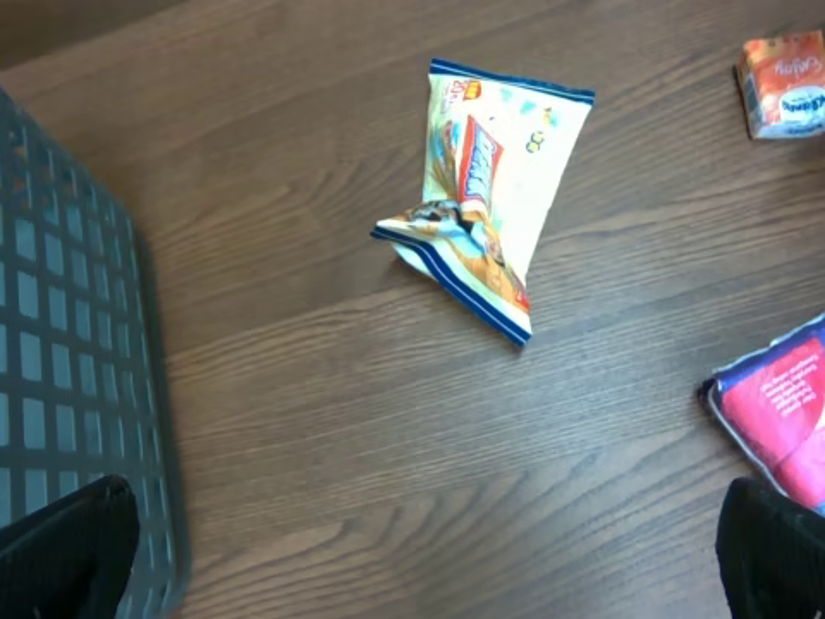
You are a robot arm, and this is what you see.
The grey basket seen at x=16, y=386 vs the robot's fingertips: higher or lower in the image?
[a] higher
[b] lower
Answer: a
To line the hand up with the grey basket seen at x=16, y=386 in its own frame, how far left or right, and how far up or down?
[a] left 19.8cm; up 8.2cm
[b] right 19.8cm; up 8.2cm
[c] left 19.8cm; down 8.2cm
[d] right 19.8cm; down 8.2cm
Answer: c
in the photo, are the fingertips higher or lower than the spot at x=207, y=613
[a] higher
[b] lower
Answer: a
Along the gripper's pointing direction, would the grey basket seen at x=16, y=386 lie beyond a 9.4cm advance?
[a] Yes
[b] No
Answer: a
